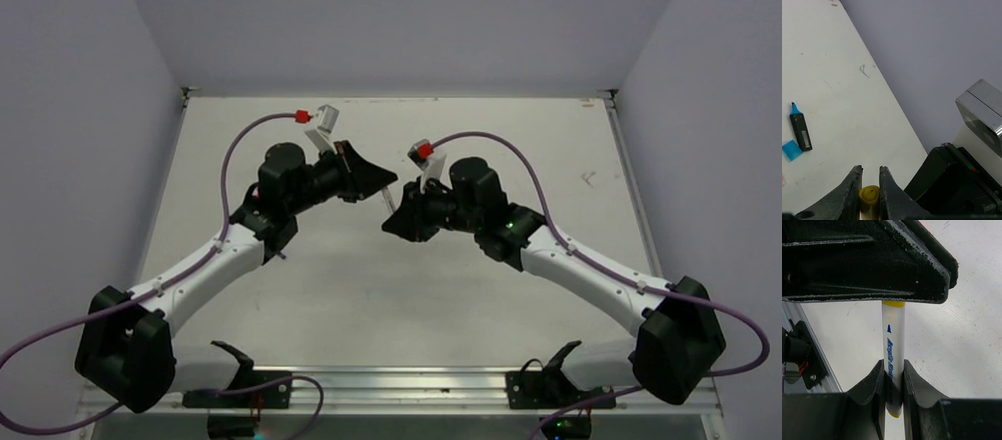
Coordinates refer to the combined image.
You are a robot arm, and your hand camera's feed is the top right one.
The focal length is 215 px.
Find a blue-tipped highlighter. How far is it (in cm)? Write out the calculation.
Pixel: (800, 130)
Edge pixels: (792, 102), (806, 151)
Size in pixels = √((806 − 792)² + (151 − 102)²) = 51 px
Actual size ≈ 10.1 cm
Depth = focal length × actual size ÷ size in pixels = 215 × 10.1 ÷ 51 = 42.6 cm
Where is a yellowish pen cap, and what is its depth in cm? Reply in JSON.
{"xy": [869, 199], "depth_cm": 11.2}
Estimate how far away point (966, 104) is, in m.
0.134
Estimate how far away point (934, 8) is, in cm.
63.9
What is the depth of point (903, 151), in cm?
65.5
